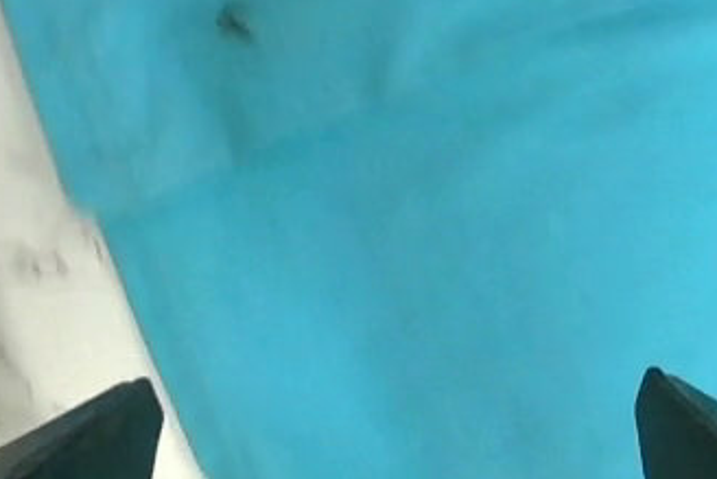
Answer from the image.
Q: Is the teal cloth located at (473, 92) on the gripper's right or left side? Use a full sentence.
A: With respect to the fingers, the teal cloth is located on the right.
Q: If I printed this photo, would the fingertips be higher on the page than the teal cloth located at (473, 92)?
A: No.
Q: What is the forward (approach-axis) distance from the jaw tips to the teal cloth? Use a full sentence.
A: The approach depth from the fingertips to the teal cloth is about 14.1 centimeters.
